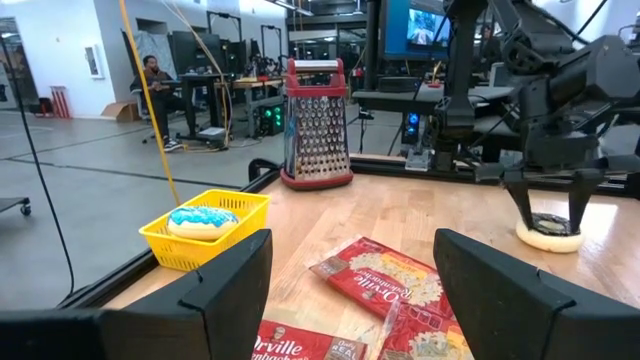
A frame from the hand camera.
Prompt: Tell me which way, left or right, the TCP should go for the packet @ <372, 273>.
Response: Right

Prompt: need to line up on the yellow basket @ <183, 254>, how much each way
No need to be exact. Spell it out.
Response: Eighteen centimetres to the left, then sixteen centimetres down

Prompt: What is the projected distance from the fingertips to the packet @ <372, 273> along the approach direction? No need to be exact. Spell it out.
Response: Twenty-two centimetres

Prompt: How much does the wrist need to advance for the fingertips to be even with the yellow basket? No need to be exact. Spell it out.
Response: Twenty-four centimetres

